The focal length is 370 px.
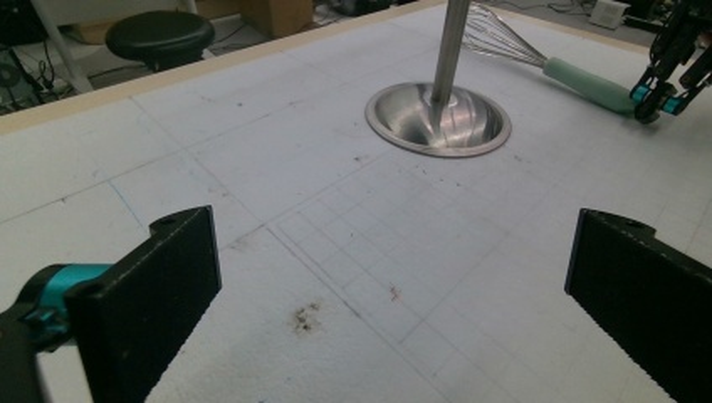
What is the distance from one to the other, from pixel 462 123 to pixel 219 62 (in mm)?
313

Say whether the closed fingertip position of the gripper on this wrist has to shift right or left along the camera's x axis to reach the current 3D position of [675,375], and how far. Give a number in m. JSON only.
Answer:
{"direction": "right", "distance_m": 0.048}

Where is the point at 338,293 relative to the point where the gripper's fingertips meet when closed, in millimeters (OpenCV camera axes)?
(-21, 48, 110)

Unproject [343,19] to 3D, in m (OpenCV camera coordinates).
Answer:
(-0.082, -1.161, 2.312)

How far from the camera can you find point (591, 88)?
40.1cm

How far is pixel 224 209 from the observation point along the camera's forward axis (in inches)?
10.70

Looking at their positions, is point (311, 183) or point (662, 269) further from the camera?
point (311, 183)

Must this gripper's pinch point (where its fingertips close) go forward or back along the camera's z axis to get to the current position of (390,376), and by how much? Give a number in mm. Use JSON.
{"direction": "forward", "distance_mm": 75}

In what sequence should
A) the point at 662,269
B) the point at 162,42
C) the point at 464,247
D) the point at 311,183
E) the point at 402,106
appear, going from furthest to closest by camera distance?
1. the point at 162,42
2. the point at 402,106
3. the point at 311,183
4. the point at 464,247
5. the point at 662,269

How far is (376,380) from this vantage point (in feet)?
0.61

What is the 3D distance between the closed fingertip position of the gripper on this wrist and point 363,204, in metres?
0.17

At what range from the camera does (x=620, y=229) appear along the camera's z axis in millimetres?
78

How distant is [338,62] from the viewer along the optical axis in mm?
470

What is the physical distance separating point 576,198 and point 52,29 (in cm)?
196.8

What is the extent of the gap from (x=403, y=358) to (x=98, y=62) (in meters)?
2.08

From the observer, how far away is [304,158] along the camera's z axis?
1.050ft

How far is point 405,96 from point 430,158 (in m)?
0.10

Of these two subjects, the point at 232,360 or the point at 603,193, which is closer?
the point at 232,360

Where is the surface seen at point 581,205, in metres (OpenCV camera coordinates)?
(0.179, 0.003, 0.288)

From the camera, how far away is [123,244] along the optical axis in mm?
244

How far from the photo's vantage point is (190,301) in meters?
0.08

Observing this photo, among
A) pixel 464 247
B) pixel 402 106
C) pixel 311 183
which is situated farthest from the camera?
pixel 402 106

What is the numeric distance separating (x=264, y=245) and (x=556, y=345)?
0.615ft

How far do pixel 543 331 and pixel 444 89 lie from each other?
0.24 metres

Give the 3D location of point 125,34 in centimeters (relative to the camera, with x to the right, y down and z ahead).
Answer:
(-67.9, -49.1, 106.1)

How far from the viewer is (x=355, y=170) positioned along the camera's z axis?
1.020ft

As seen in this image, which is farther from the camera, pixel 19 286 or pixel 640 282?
pixel 19 286
